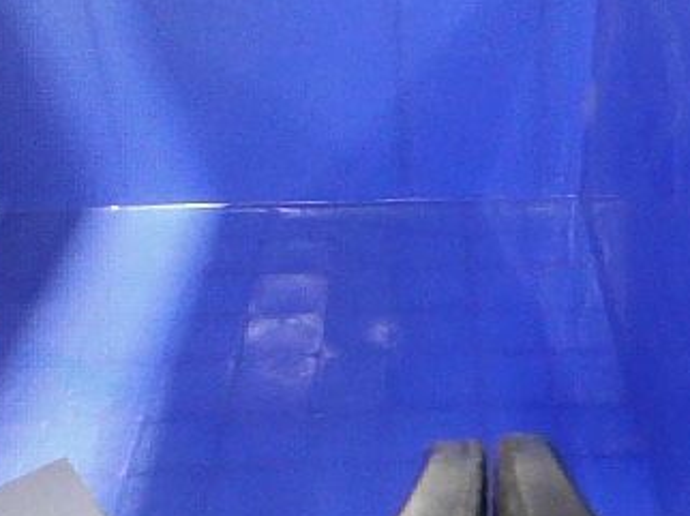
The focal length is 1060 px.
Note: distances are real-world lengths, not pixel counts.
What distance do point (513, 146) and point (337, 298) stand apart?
0.396 feet

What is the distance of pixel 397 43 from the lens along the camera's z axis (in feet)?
1.617

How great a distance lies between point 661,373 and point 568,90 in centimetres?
18.8

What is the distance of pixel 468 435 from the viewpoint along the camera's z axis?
393 mm

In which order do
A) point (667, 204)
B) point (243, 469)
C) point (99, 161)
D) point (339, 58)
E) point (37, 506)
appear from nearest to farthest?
point (37, 506) < point (667, 204) < point (243, 469) < point (339, 58) < point (99, 161)

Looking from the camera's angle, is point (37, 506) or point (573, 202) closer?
point (37, 506)

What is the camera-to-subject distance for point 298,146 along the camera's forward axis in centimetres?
52.5

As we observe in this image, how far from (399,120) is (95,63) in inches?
5.57

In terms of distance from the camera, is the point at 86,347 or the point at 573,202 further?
the point at 573,202

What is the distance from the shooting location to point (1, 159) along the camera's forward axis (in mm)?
541

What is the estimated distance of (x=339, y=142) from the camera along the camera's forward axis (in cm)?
52.2

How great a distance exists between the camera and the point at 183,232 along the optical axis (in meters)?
0.530

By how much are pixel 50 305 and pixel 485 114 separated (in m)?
0.215

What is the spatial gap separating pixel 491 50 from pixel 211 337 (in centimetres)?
18.3

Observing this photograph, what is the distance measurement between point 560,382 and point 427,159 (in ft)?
0.505

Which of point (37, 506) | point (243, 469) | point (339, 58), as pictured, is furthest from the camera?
point (339, 58)

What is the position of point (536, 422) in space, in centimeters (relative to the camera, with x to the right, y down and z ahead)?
(7.2, 6.3, 39.6)

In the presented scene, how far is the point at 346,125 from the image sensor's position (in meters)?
0.517

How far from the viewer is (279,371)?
17.04 inches

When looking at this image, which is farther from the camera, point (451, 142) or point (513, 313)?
point (451, 142)

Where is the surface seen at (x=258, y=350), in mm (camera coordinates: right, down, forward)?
(-35, 38, 446)

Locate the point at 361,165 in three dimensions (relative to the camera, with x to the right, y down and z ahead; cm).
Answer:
(0.8, -4.6, 52.9)

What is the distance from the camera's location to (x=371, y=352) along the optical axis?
43.9cm
